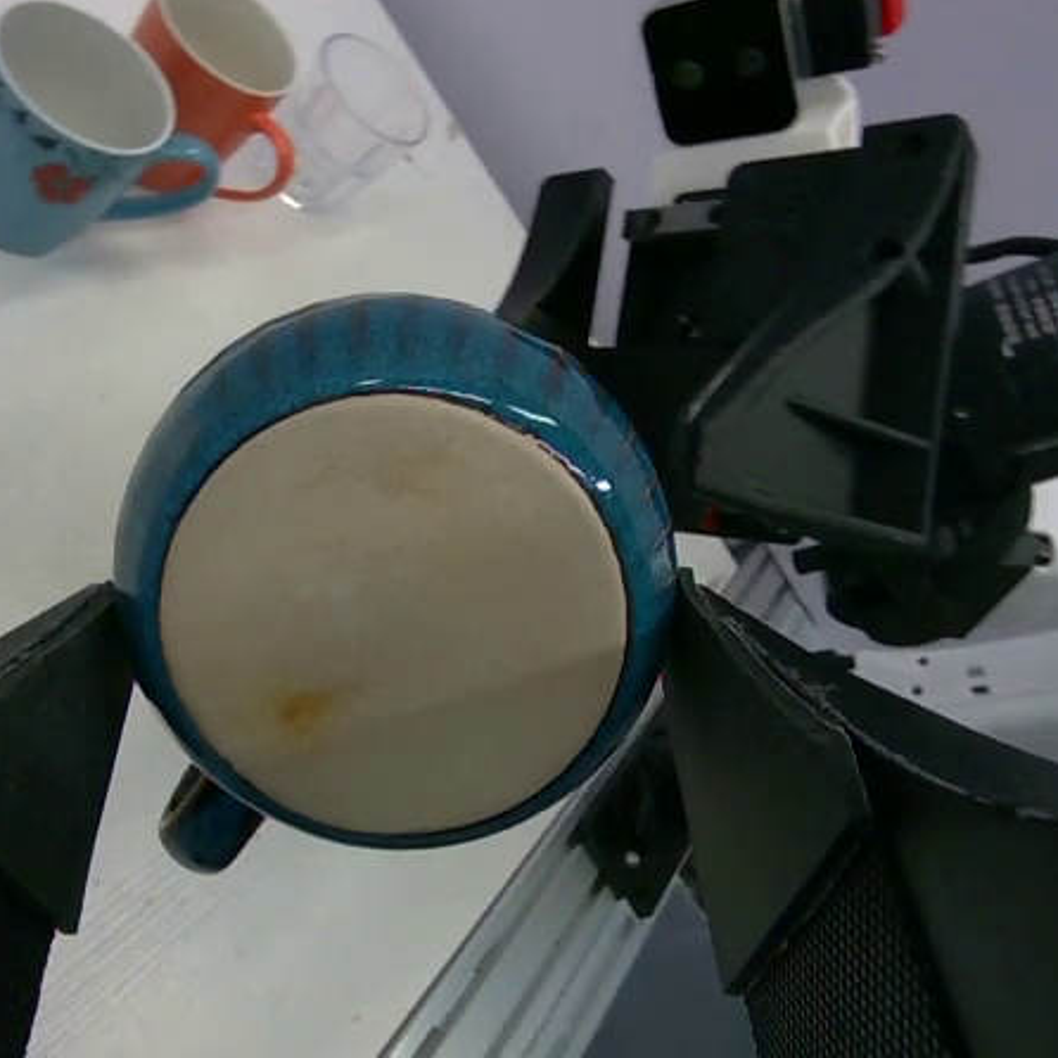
[request] If a bug swapped left and right in a detector, which object would it wrongly call the left one, the orange mug located at x=214, y=39 or the dark-blue mug located at x=397, y=546?
[reply] the dark-blue mug
[request] If you packed items into a bag while scanning the picture left to right, would the orange mug located at x=214, y=39 go in after the dark-blue mug located at x=397, y=546?
[reply] no
[request] A caption banner slides in from one edge of the photo. From which edge, top or bottom, must it come to cover the orange mug located at x=214, y=39 before the dark-blue mug located at x=397, y=546?
[reply] top
